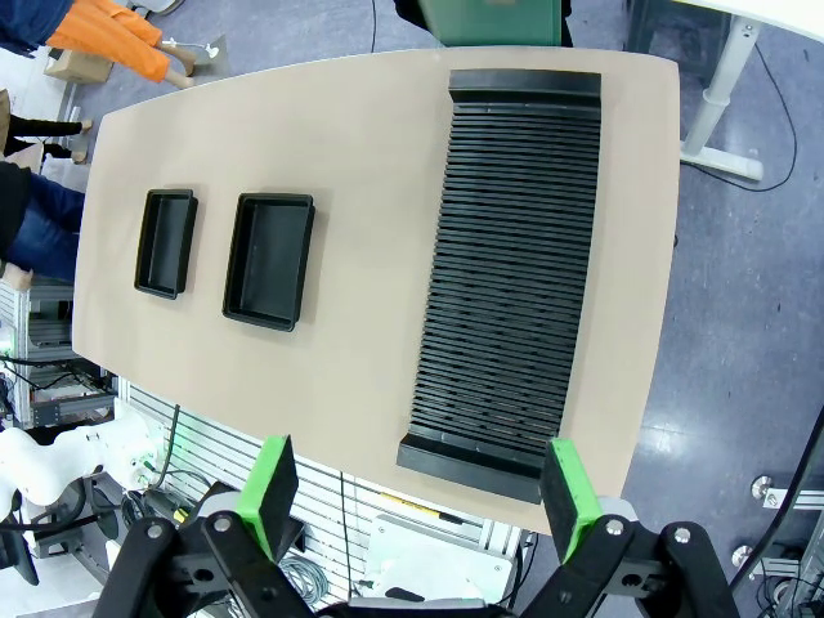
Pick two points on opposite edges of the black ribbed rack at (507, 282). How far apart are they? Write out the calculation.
Real size ≈ 17.6 cm
Opposite edges: (433, 270), (583, 291)
Size in pixels = √((583 - 433)² + (291 - 270)²) = 151 px
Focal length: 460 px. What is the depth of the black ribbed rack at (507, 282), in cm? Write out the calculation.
Depth = focal length · real size / size in pixels = 460 · 17.6 / 151 = 53.6 cm
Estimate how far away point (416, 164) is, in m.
0.570
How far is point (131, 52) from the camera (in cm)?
148.9
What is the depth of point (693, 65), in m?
1.122
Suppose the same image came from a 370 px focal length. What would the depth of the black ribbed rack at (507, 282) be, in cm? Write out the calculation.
Depth = focal length · real size / size in pixels = 370 · 17.6 / 151 = 43.1 cm
